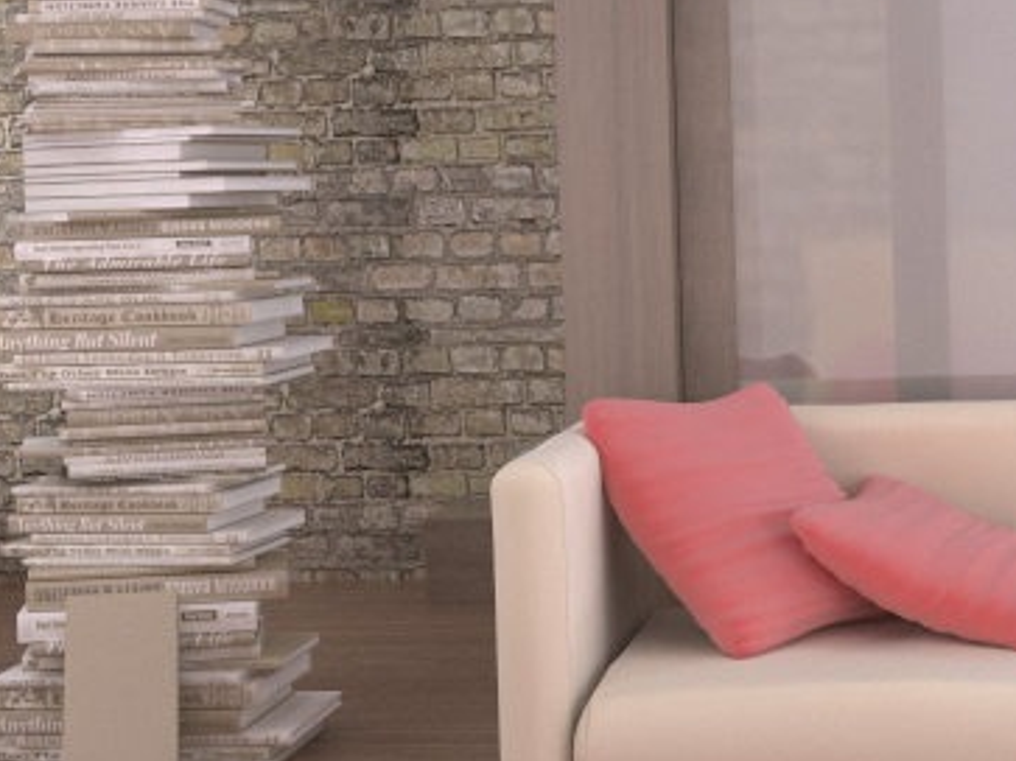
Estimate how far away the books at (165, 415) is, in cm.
522.5
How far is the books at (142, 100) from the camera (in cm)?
525.1
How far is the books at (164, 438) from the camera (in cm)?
524.5
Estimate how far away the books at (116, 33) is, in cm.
524.9
